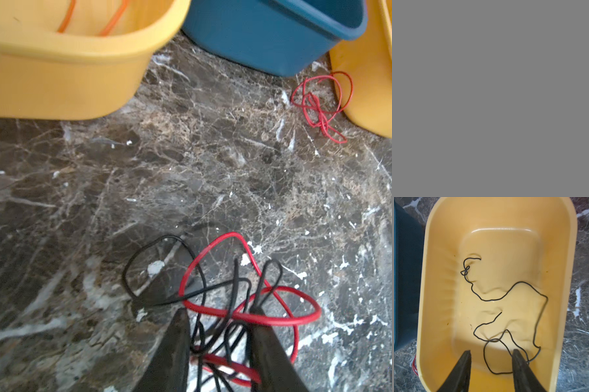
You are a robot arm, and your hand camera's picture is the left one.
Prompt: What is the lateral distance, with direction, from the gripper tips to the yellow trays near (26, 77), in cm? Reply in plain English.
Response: Should be 6.4 centimeters to the left.

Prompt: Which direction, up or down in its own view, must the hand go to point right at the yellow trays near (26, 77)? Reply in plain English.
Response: Up, in the image.

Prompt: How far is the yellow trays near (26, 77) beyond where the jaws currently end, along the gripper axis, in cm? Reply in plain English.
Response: Roughly 2.2 centimeters ahead of the tips.

